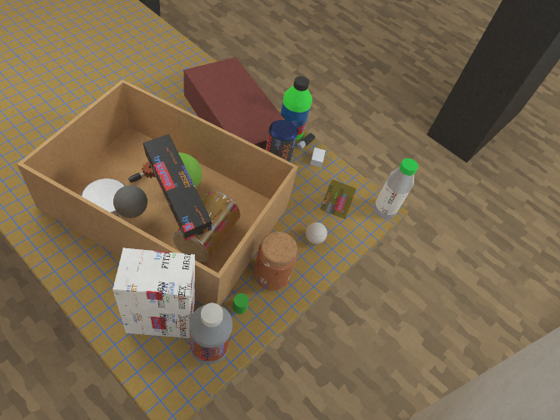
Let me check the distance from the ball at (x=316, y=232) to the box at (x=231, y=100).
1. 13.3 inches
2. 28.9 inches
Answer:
1. 13.3 inches
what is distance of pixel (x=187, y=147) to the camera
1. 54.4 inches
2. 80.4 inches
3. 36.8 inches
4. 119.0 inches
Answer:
3. 36.8 inches
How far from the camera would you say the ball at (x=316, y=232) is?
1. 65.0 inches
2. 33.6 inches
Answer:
2. 33.6 inches
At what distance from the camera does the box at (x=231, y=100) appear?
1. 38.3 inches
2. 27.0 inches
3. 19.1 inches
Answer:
1. 38.3 inches
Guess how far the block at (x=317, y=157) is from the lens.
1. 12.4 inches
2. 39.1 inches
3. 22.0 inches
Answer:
2. 39.1 inches
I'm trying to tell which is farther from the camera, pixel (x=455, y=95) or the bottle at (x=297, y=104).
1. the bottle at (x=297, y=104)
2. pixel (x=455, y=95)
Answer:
2. pixel (x=455, y=95)
